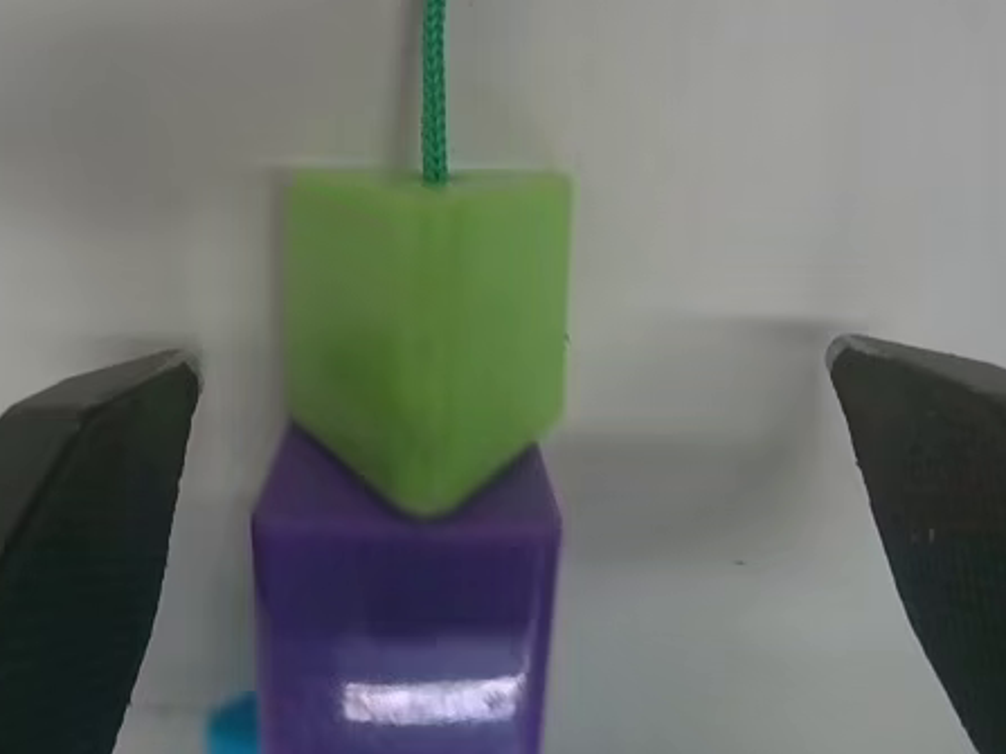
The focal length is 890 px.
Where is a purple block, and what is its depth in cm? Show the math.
Position in the image: (403, 631)
Opposite edges: (257, 598), (549, 623)
Size in pixels = √((549 − 257)² + (623 − 598)²) = 293 px
True size ≈ 2.8 cm
Distance from the camera = focal length × true size ÷ size in pixels = 890 × 2.8 ÷ 293 = 8.5 cm
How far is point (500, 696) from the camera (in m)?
0.09
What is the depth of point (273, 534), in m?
0.08
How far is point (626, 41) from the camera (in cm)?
10.2
